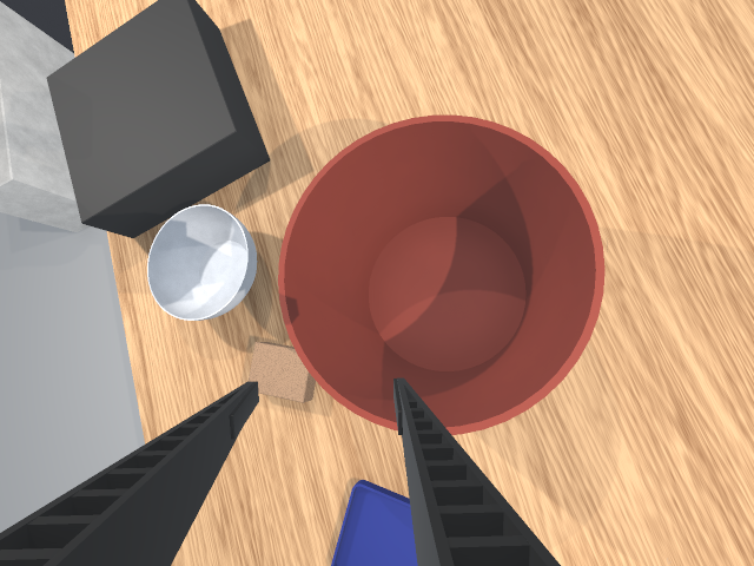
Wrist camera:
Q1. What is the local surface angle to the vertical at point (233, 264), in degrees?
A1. 90

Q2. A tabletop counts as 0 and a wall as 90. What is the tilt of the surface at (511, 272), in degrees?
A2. 0

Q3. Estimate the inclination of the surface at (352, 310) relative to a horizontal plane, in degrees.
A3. 79

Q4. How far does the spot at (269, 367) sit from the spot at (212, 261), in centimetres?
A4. 14.1

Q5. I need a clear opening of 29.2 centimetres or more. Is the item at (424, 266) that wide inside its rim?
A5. No

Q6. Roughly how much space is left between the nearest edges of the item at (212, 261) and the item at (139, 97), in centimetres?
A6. 3.6

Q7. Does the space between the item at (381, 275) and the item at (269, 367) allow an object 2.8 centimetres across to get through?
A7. Yes

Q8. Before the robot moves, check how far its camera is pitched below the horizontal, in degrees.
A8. 73

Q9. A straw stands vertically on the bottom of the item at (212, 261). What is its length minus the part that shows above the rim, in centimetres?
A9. 4.5

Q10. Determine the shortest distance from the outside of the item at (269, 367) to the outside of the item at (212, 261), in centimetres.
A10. 4.0

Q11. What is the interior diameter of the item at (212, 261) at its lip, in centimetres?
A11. 11.3

